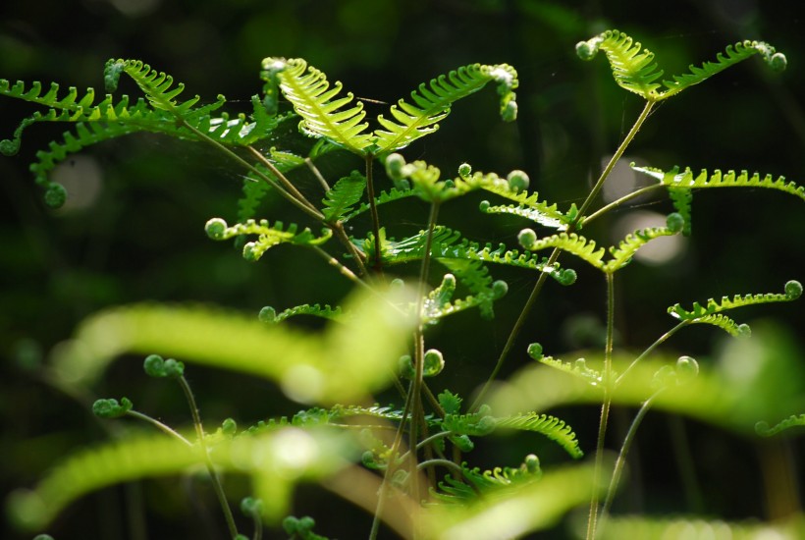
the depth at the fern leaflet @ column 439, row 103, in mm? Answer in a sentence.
The depth of the fern leaflet @ column 439, row 103 is 564 millimeters.
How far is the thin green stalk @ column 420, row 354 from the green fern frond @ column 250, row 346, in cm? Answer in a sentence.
Measured in 3D, the distance from the thin green stalk @ column 420, row 354 to the green fern frond @ column 250, row 346 is 13.3 centimeters.
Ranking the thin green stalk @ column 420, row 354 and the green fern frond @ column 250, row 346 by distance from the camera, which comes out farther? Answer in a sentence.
Of the two, the thin green stalk @ column 420, row 354 and the green fern frond @ column 250, row 346, the farther is the thin green stalk.
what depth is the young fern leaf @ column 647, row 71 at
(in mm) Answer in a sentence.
From the lens, the young fern leaf @ column 647, row 71 is about 612 millimeters away.
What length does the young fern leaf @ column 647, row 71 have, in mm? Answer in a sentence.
The actual length of the young fern leaf @ column 647, row 71 is close to 86 millimeters.
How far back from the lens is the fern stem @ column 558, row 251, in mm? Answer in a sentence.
From where the picture was taken, the fern stem @ column 558, row 251 is about 621 millimeters away.
